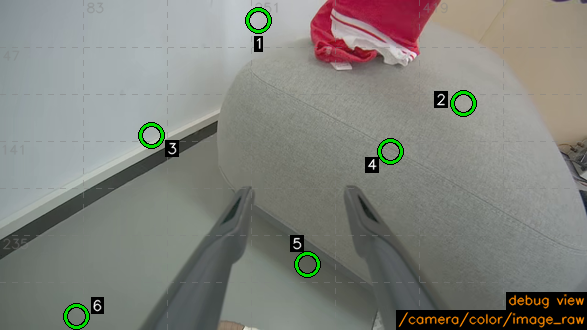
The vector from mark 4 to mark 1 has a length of 55.6 centimeters.
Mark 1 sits 59.9 centimeters from the camera.
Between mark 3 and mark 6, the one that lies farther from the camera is mark 3.
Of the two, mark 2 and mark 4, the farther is mark 2.
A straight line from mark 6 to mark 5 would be 40.4 centimeters long.
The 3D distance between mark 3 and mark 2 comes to 60.5 centimeters.
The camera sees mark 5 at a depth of 47.7 centimeters.
